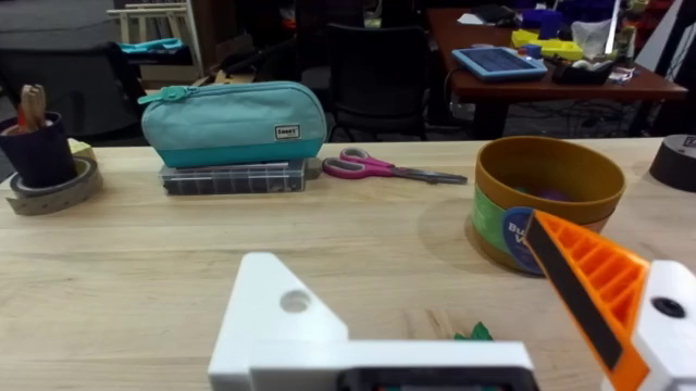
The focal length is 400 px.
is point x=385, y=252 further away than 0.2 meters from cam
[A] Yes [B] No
A
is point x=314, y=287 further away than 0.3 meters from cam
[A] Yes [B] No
A
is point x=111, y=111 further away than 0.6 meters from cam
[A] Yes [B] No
A
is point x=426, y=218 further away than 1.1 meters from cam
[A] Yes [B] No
B
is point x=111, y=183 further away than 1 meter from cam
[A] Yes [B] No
B
